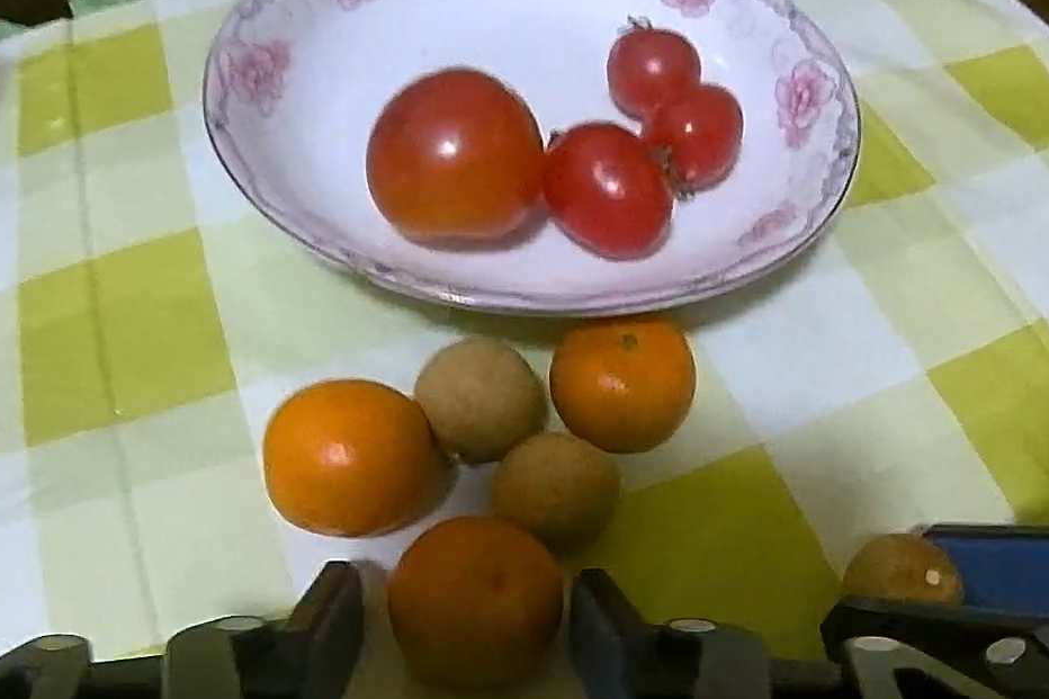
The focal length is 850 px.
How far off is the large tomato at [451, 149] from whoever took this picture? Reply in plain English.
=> About 17.8 cm from the camera.
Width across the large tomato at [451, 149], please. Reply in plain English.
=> Best guess: 4.0 cm.
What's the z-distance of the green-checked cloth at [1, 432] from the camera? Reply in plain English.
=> The depth is 18.0 cm.
